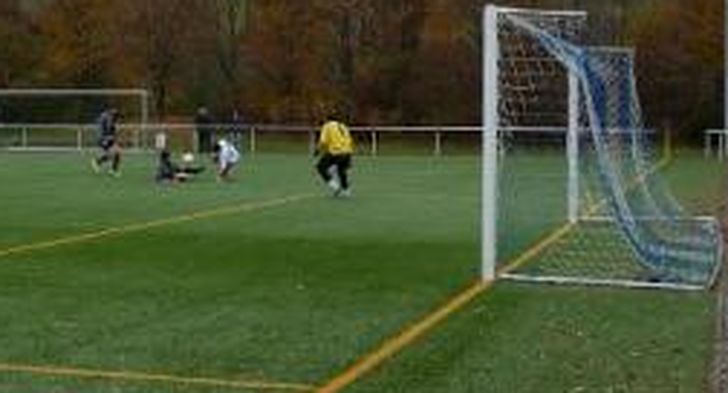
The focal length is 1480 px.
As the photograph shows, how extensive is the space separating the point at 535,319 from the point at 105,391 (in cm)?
387

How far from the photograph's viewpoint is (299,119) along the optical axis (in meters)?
56.6

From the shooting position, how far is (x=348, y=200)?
24.0 meters

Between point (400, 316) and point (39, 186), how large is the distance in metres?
18.0

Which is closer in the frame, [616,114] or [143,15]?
[616,114]

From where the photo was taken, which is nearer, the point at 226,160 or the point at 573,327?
the point at 573,327

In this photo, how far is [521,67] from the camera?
1990cm

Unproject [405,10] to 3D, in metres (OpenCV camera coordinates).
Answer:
(1.63, -7.25, 57.49)

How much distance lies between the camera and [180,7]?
6138 centimetres

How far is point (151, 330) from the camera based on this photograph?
1023 cm

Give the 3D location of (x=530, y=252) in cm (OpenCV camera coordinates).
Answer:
(177, 60, 1592)

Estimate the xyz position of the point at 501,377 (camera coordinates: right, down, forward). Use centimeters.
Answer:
(79, 104, 864)

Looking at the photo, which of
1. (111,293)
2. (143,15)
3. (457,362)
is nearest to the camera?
(457,362)

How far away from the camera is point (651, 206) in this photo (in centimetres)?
1954

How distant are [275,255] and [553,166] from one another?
40.8 feet

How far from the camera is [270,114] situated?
188 ft

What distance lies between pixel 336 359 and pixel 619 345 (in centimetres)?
197

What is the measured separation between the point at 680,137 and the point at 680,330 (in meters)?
40.3

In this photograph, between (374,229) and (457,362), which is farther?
(374,229)

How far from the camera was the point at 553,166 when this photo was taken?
26.9 metres

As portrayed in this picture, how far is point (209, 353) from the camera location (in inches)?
367

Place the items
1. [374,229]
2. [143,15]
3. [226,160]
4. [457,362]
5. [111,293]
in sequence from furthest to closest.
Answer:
[143,15] > [226,160] > [374,229] > [111,293] > [457,362]

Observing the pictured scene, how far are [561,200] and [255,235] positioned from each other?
26.7 feet
